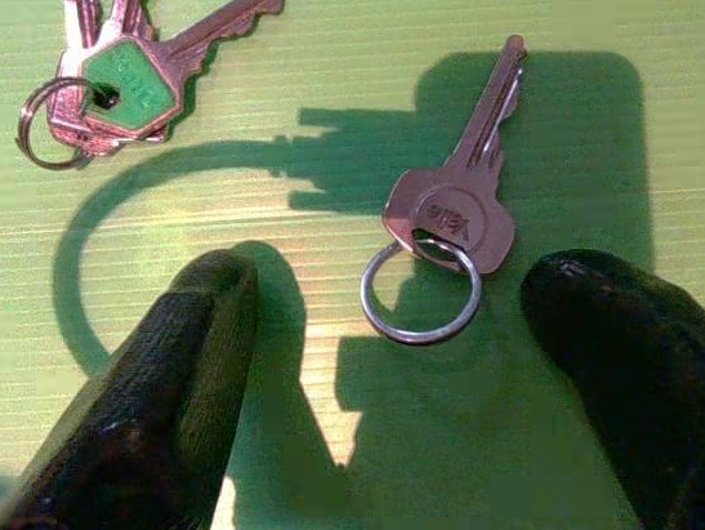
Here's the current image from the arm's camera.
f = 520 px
**Question:** Need to know the nearer one: pixel (703,464) or pixel (330,107).
**Answer:** Between pixel (703,464) and pixel (330,107), the one that comes first in depth is pixel (703,464).

**Question:** Find the depth of pixel (364,279).
**Answer:** The depth at pixel (364,279) is 105 millimetres.

**Question:** What is the distance between the camera and pixel (450,147)?
**Answer:** The photo places pixel (450,147) at a depth of 109 millimetres.

**Question:** camera to pixel (255,325) distance pls
**Answer:** Measured from the camera, pixel (255,325) is 105 millimetres away.

**Question:** At what distance from the camera does pixel (580,117) appear?
**Answer:** From the viewpoint of this photo, pixel (580,117) is 107 millimetres away.

**Question:** Estimate how far from the lens pixel (311,156) is.
**Answer:** The distance between the lens and pixel (311,156) is 110 millimetres.

